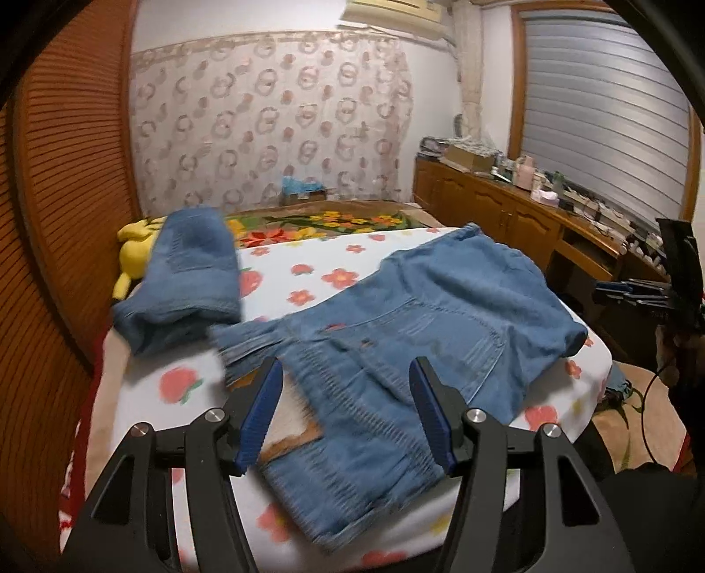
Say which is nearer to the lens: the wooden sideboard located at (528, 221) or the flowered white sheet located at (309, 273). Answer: the flowered white sheet
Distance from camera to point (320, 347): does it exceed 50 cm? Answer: no
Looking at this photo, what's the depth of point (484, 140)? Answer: about 166.2 cm
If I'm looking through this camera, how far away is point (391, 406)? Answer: about 19.0 cm
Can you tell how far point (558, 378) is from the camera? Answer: about 24.0 cm
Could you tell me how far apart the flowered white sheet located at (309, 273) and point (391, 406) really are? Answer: about 26.0 cm
